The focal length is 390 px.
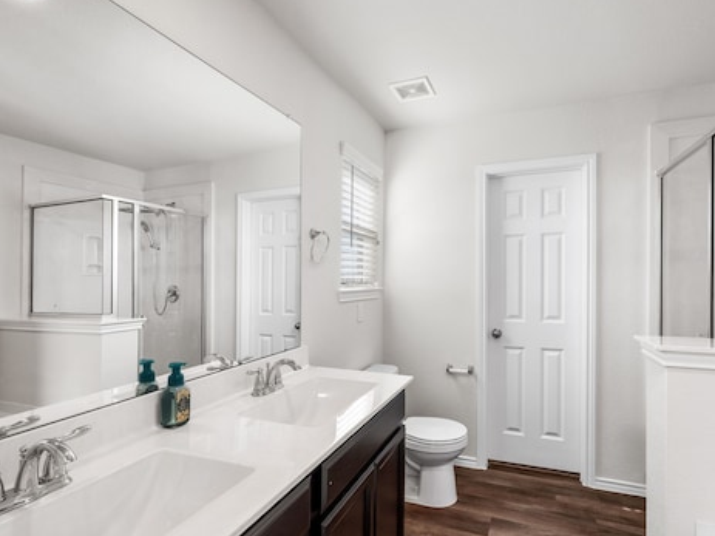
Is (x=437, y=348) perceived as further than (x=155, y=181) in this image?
Yes

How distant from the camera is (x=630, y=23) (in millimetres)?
1778

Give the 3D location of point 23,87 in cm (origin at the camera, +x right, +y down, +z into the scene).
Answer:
(-79, -43, 105)

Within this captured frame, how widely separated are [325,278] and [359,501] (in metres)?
1.21

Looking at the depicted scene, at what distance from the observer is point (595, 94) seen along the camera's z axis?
2430 mm

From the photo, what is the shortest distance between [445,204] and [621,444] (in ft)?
6.53

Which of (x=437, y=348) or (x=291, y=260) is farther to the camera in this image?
(x=437, y=348)

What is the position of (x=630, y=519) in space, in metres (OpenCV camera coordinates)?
(1.55, 1.42, 2.02)

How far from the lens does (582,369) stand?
2.49 m

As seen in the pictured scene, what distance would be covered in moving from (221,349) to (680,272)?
241 cm

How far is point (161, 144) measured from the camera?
4.57 ft

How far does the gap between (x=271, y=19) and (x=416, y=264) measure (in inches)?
69.2

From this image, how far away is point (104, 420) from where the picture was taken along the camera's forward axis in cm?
112

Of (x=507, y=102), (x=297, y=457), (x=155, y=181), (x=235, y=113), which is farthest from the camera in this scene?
(x=507, y=102)

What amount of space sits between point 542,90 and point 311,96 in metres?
1.44

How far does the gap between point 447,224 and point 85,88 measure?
7.25 ft

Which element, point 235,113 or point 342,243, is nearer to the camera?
point 235,113

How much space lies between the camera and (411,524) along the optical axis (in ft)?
6.82

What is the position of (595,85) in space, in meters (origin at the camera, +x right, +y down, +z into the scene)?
(1.46, -1.11, 2.32)

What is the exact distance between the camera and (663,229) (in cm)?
223

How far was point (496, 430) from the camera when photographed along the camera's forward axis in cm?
278

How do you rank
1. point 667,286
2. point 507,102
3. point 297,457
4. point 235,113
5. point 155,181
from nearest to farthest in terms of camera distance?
point 297,457 → point 155,181 → point 235,113 → point 667,286 → point 507,102

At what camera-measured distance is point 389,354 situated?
3033 mm
